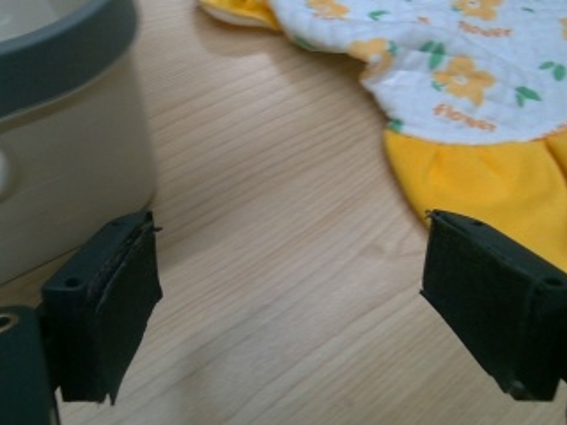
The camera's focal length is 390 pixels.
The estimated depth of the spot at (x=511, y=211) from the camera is 17.6 cm.
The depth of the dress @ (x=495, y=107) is 20.7 cm.
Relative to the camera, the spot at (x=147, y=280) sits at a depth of 9.0 cm.
